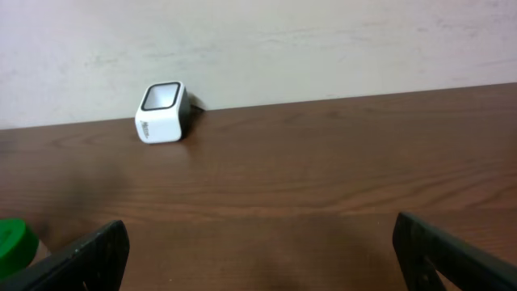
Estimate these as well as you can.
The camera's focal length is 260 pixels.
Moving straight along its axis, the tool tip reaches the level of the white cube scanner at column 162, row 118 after 37.7 cm.
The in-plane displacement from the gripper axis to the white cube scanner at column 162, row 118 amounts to 17.2 cm left and 8.3 cm down.
